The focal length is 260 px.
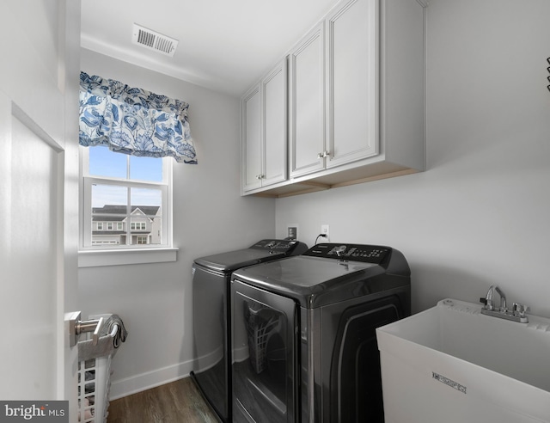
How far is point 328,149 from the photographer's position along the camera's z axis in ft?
5.12

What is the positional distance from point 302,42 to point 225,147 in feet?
3.73

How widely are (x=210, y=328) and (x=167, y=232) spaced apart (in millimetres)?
900

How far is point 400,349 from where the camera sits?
37.3 inches

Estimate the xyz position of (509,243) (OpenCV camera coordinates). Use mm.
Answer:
(1086, 149, 1199)

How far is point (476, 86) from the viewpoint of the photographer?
1.32 m

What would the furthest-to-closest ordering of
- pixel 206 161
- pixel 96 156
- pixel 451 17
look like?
pixel 206 161 → pixel 96 156 → pixel 451 17

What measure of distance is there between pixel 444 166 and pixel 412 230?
406 mm

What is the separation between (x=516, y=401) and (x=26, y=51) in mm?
1317

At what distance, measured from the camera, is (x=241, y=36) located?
1.78m

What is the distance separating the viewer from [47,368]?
489 mm

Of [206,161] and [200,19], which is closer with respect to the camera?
[200,19]

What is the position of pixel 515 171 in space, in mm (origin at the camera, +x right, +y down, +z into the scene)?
(1104, -184, 1189)

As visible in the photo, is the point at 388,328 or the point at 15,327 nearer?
the point at 15,327

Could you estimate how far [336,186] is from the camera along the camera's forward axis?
202cm

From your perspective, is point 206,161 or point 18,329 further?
point 206,161

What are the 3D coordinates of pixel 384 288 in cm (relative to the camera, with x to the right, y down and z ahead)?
(57, 40, 133)

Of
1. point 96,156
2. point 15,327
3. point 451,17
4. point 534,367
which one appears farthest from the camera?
point 96,156

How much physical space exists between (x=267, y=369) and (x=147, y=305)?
1.29 meters

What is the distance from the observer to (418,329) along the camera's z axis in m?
1.18

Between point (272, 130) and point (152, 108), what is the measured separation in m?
0.99

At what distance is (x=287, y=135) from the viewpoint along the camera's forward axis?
1.94 m

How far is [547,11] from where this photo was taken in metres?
1.10
